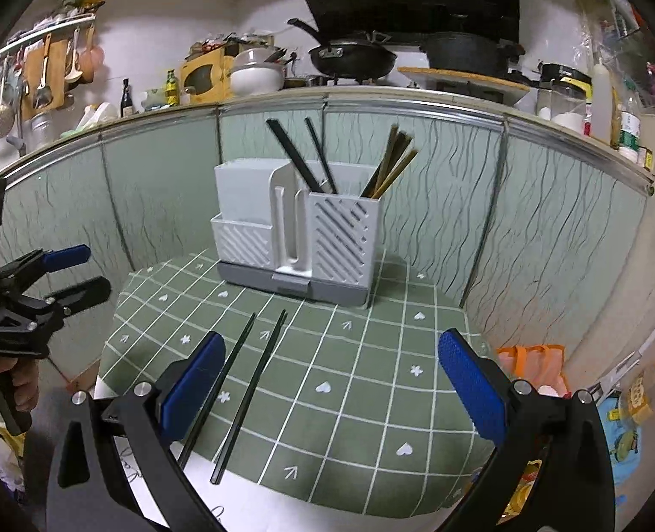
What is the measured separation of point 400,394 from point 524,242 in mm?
471

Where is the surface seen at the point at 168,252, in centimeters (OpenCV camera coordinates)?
(-55.9, -4.6, 80.4)

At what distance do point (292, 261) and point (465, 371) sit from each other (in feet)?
0.963

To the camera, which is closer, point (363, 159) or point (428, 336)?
point (428, 336)

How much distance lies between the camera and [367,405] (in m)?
0.243

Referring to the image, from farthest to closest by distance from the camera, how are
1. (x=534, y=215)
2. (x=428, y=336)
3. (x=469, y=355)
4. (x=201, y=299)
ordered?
(x=534, y=215) → (x=201, y=299) → (x=428, y=336) → (x=469, y=355)

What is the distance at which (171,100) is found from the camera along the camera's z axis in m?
0.959

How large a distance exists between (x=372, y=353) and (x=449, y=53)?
0.822 meters

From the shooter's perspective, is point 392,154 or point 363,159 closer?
point 392,154

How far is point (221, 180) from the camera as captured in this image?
0.343 m

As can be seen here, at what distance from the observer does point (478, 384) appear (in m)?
0.074

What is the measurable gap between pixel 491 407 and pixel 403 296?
33.7 centimetres

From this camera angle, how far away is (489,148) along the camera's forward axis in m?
0.441

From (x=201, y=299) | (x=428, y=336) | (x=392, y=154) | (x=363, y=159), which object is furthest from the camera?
(x=363, y=159)

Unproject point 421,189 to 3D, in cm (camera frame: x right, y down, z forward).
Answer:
(22.2, -18.0, 57.3)

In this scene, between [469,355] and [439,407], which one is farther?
[439,407]

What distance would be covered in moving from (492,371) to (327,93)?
0.702 m

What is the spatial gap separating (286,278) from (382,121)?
43.9cm

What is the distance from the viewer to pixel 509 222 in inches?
18.75

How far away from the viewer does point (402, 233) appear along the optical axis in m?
0.653

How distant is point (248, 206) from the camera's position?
1.146 ft

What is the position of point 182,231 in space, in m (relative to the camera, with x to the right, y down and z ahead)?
(-0.519, -0.122, 0.836)

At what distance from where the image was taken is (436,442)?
19.9cm
